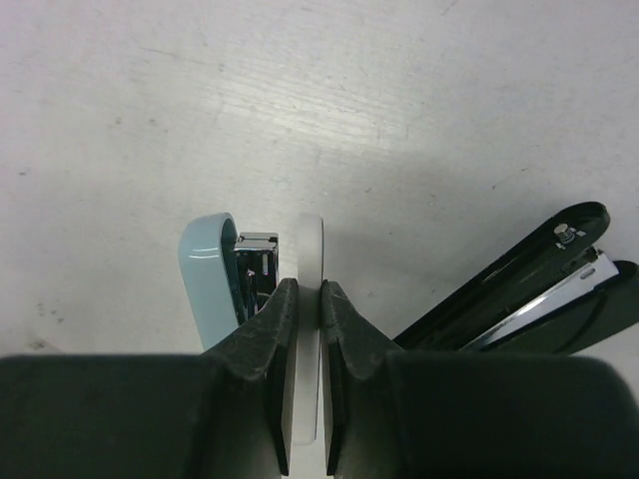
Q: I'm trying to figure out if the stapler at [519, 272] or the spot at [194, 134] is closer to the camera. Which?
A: the stapler at [519, 272]
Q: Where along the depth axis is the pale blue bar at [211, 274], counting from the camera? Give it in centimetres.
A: 13.5 centimetres
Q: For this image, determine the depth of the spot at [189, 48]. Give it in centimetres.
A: 23.6 centimetres
